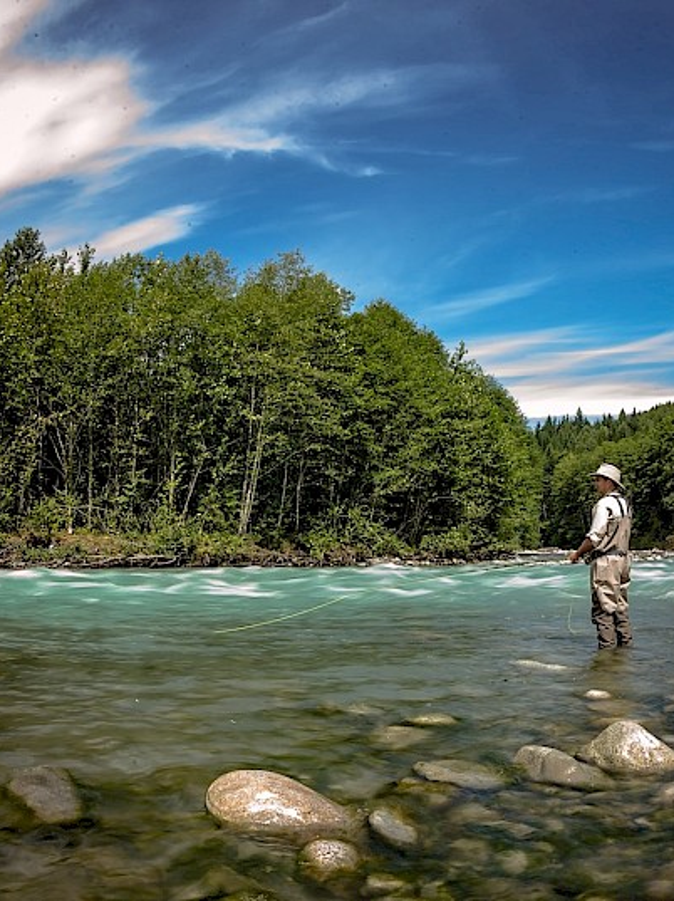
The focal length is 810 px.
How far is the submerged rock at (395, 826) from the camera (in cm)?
480.3
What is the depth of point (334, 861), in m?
4.309
